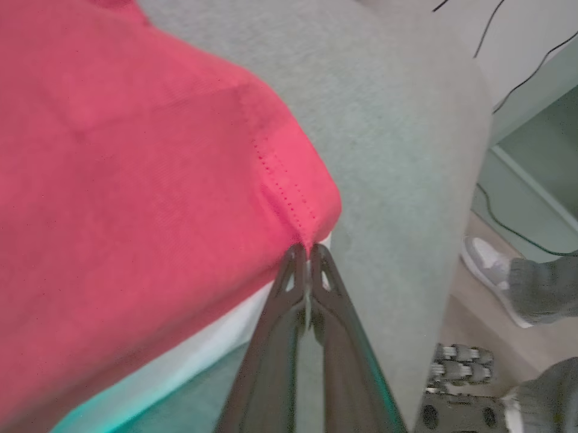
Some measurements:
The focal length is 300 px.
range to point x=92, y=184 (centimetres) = 8
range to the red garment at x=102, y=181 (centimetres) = 8
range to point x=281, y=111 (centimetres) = 12
